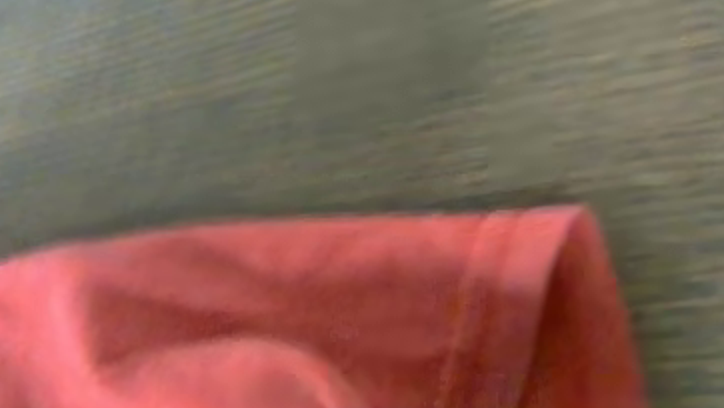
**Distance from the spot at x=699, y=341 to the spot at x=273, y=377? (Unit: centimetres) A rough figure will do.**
7 centimetres

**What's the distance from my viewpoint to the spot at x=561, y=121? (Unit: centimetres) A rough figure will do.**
11 centimetres

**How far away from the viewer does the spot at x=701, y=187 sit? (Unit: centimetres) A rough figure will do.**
10 centimetres

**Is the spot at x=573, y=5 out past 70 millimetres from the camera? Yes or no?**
Yes

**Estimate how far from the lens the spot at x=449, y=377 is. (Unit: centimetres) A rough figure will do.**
11 centimetres

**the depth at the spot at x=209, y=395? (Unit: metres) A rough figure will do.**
0.12 metres

